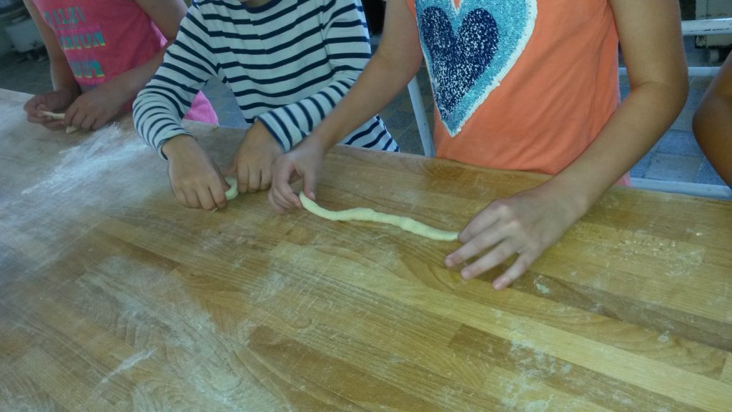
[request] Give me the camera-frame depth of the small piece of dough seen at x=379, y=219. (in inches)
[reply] 28.8 inches.
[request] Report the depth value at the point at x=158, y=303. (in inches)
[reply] 28.4 inches.
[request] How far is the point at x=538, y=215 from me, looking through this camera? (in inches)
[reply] 25.4 inches.
